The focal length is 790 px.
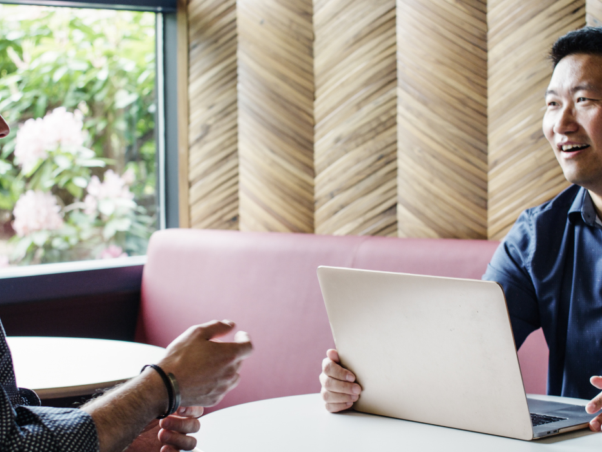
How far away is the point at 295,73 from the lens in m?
2.94

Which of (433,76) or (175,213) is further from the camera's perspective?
(175,213)

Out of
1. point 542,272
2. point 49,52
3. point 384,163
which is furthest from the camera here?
point 49,52

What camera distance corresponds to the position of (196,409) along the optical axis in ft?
4.63

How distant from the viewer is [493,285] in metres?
1.12

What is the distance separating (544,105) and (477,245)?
1.47 ft

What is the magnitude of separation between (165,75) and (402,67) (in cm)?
122

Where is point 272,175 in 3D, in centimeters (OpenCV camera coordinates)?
(-11, -19, 300)

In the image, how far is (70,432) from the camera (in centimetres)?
104

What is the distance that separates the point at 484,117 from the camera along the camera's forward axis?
2.44 meters

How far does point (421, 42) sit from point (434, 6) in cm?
12

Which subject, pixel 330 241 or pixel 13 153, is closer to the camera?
pixel 330 241

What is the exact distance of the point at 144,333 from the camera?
10.4 feet

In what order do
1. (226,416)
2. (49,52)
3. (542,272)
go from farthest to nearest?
(49,52), (542,272), (226,416)

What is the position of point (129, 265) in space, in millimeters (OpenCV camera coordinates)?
(-716, 163, 3285)

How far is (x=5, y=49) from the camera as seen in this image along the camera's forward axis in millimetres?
3108

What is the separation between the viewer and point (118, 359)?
2.07 metres

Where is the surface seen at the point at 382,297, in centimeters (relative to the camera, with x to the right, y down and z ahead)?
(13, 11, 125)

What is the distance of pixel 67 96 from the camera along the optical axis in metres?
3.25

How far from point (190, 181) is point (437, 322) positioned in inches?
87.4

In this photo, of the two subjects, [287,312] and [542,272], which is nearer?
[542,272]

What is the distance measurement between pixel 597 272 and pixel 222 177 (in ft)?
5.89

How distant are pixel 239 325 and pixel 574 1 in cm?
148
